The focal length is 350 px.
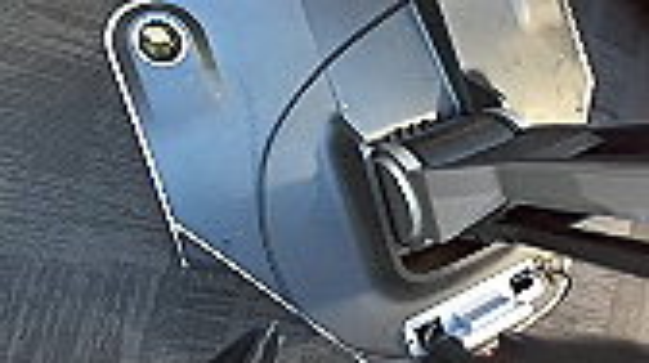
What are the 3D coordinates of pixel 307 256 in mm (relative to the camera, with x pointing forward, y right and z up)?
(415, -15, -79)

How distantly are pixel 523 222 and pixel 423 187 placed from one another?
92mm

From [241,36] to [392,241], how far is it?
0.30 metres

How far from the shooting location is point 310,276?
415 millimetres

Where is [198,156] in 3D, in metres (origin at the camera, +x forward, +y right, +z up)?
(0.389, -0.136, 0.039)

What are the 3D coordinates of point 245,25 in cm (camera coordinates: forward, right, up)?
(41.0, -8.9, 19.8)

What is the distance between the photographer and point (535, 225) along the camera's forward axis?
28.2 centimetres

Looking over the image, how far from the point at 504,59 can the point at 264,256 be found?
17.57 inches

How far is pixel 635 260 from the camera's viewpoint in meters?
0.22

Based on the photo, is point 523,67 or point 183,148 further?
point 523,67

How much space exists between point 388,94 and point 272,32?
0.577 ft

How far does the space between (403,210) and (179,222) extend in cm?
24.5

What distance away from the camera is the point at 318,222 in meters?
0.42

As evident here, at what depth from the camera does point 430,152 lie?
14.91 inches

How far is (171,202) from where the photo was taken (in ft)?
1.24

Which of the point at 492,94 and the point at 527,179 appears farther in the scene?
the point at 492,94

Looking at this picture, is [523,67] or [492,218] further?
[523,67]

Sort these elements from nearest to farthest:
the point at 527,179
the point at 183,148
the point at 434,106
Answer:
the point at 527,179 → the point at 183,148 → the point at 434,106

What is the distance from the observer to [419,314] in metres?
0.45

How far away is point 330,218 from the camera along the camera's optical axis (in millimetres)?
425

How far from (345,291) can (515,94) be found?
1.255 ft

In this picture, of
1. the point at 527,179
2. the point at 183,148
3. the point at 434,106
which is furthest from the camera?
the point at 434,106

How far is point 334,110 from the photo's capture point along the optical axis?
1.428ft
